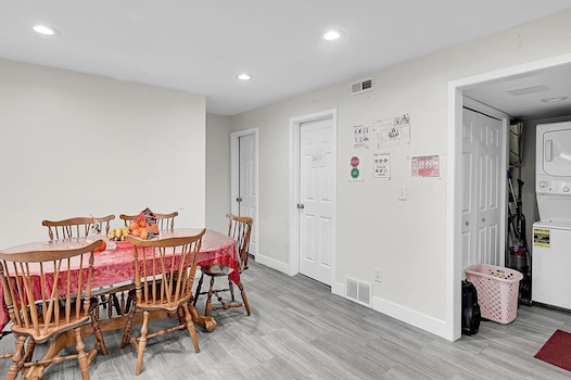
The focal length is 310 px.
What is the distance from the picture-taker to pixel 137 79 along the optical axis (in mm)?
3575

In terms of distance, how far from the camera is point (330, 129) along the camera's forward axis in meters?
3.95

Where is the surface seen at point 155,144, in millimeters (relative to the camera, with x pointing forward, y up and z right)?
(3850, 562, -1604)

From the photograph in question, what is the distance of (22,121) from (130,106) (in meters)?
1.02

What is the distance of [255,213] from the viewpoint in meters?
5.10

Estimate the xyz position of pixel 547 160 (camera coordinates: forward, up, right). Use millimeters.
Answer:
(3506, 339, 2932)

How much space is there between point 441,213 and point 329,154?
1.62m

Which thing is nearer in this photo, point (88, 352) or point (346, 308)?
point (88, 352)

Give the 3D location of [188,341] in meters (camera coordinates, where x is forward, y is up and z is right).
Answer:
(2.62, -1.25, -0.80)

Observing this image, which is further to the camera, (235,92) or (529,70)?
(235,92)

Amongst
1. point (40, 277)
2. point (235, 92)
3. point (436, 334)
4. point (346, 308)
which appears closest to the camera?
point (40, 277)

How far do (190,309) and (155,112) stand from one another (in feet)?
7.85

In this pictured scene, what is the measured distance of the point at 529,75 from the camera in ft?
7.44

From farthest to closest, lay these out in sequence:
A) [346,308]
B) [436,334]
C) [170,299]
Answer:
[346,308] > [436,334] > [170,299]

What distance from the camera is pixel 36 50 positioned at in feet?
9.02

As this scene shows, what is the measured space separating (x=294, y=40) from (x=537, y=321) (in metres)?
3.46

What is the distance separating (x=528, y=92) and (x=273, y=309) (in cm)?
330

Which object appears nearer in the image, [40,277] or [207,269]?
[40,277]

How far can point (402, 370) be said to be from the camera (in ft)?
7.38

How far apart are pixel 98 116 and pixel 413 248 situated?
3.58 m

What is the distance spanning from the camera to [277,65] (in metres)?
3.11

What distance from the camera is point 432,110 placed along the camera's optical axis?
2757 millimetres

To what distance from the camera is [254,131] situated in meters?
5.04
